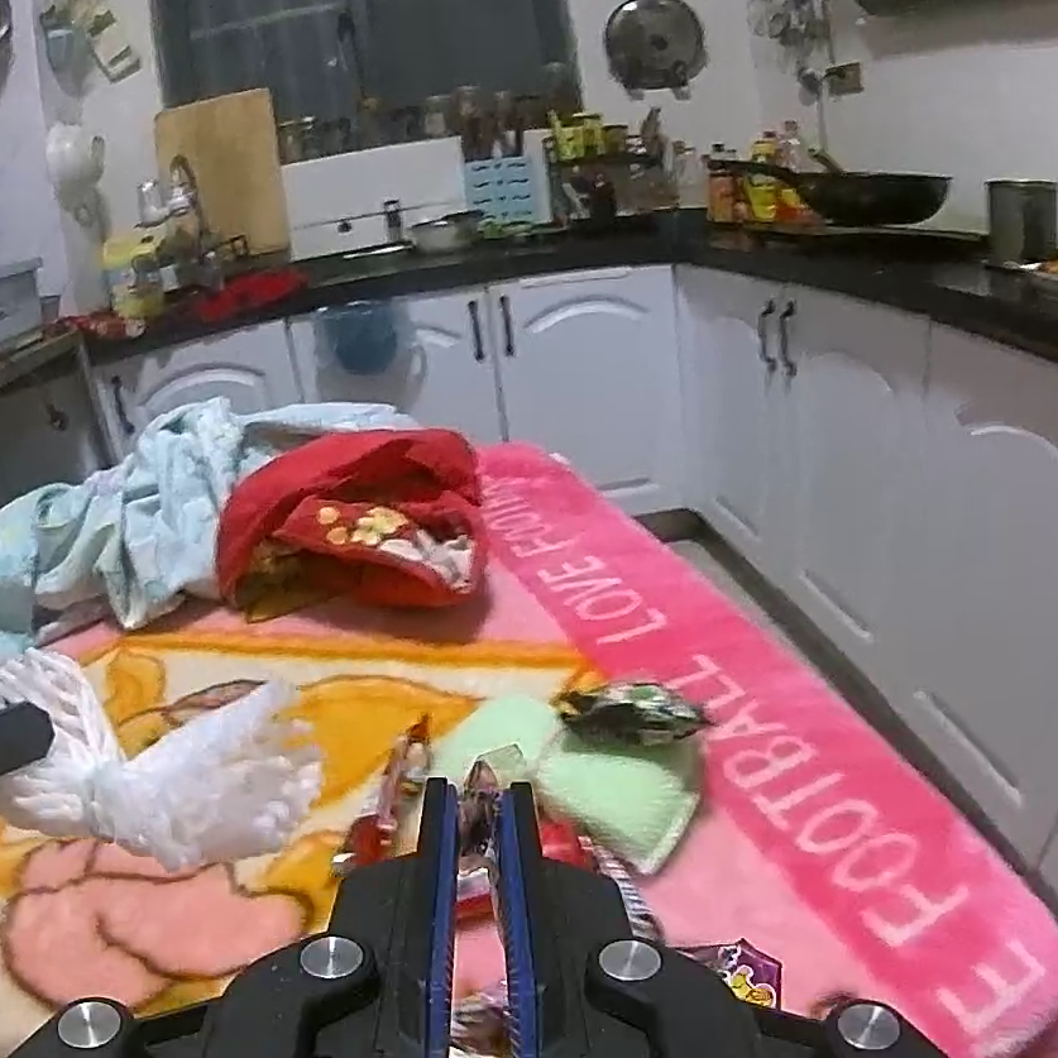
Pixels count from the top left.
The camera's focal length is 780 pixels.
the red garment @ (x=373, y=512) width (real) (cm) ... 12.5
larger camera distance the pale blue sheet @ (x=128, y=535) or the pink cartoon blanket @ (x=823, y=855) ... pale blue sheet
